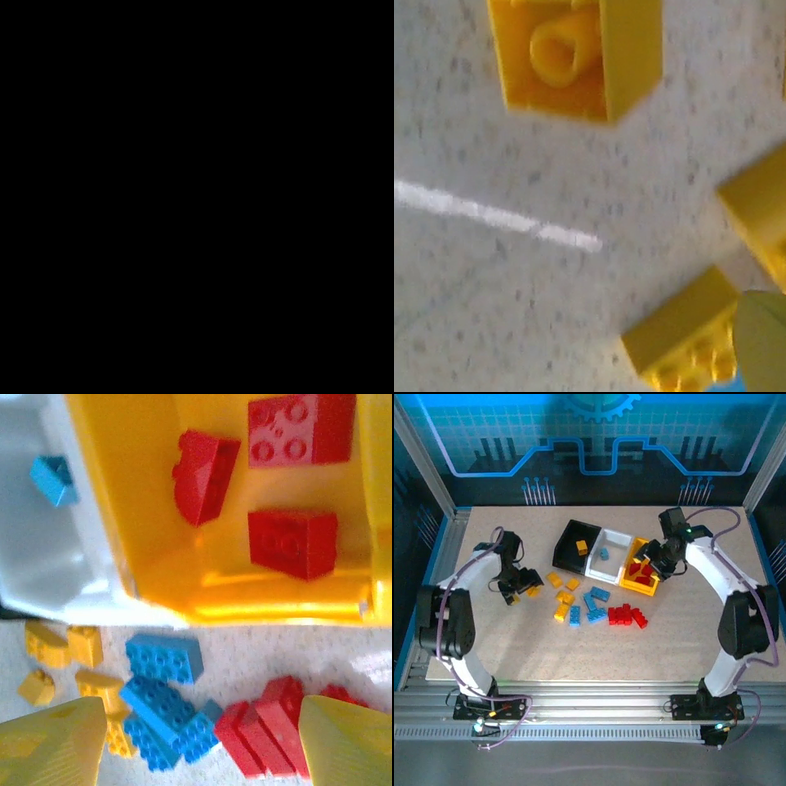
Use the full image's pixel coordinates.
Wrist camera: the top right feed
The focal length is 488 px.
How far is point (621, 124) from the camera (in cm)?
14.7
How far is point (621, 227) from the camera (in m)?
0.17
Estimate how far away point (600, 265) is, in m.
0.17
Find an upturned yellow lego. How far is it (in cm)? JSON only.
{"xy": [579, 37], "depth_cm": 10.8}
